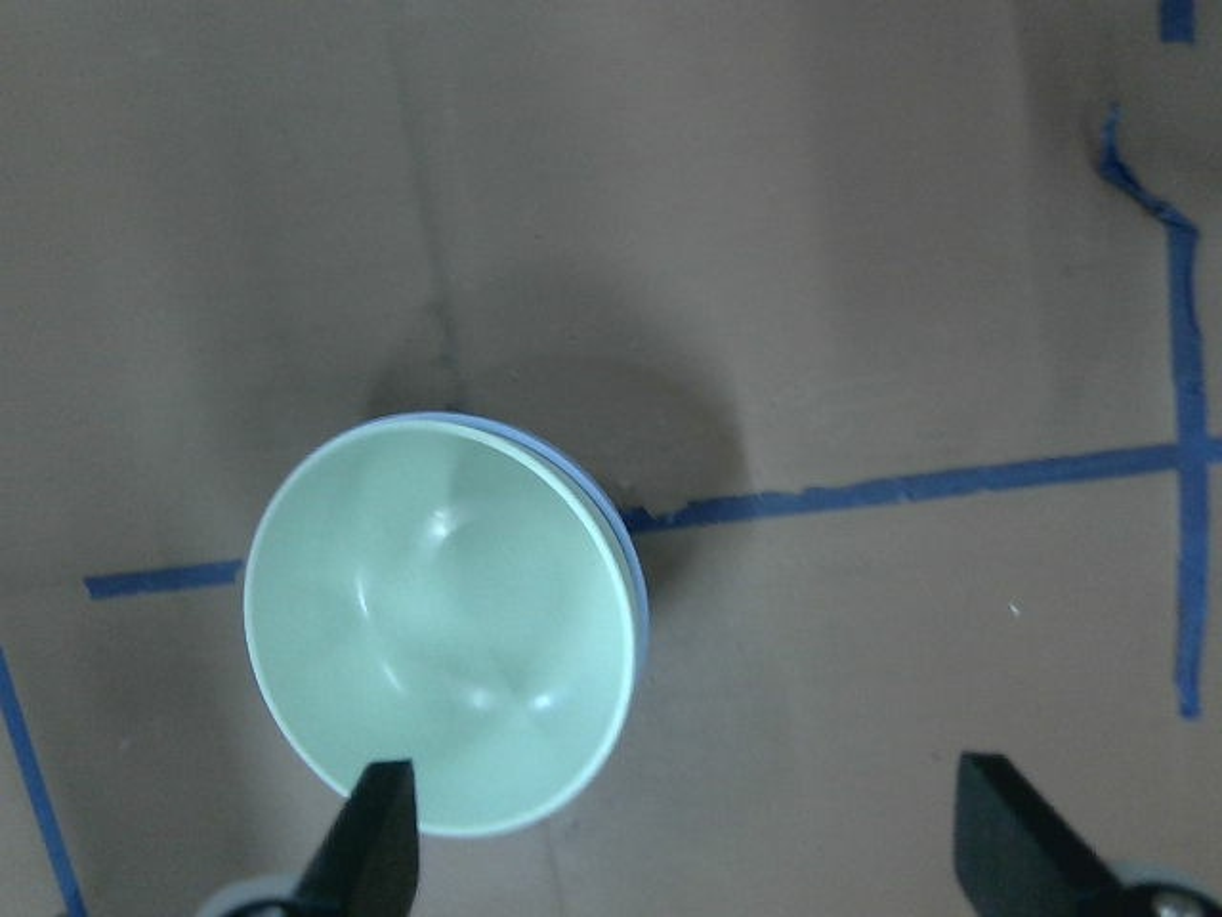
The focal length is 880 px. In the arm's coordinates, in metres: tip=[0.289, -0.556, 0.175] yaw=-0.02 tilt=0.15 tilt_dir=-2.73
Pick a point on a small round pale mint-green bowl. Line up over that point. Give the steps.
Small round pale mint-green bowl: at (447, 619)
Spot straight below the gripper: (713, 543)
Gap right in the picture ≈ -0.101 m
Gap up in the picture ≈ -0.031 m
Picture right, in the arm's axes = (cos(yaw), sin(yaw)) = (cos(-0.02), sin(-0.02)) = (1.000, -0.020)
Picture up, in the arm's axes = (-sin(yaw), cos(yaw)) = (0.020, 1.000)
Move = gap right * picture right + gap up * picture up = -0.101 * (1.000, -0.020) + (-0.031) * (0.020, 1.000) = (-0.102, -0.029) m
Target = tip + move = (0.289, -0.556) + (-0.102, -0.029) = (0.187, -0.585) m
Distance to move = sqrt((-0.102)^2 + (-0.029)^2) = 0.106 m
Already lined up (within 0.02 m)? 0.106 >= 0.02, so no
